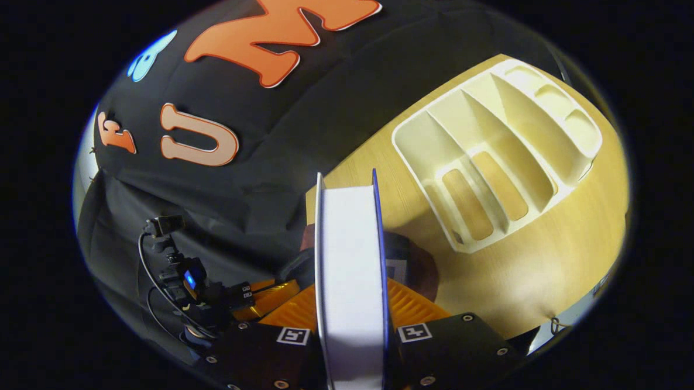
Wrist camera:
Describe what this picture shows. A wide-angle view from a gripper shows it holding a thick book upright, with a cream divided organizer on a wooden table to the right and black cloth with orange and blue letter shapes behind.
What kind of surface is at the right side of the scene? It is a light wood-coloured tabletop.
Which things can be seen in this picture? A book held in a gripper, a cream compartment organizer, a wooden tabletop, black cloth, large letter shapes and a second black robotic device with a cable are in view.
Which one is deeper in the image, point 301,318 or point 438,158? Point 438,158
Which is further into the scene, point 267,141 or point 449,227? Point 267,141
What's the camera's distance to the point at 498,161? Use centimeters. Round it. 29 cm
